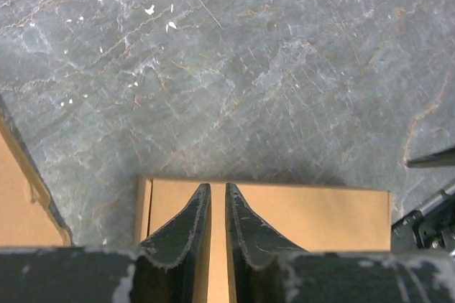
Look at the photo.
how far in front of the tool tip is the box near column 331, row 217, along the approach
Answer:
6.1 cm.
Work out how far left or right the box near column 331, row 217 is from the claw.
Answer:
Right by 11.1 cm.
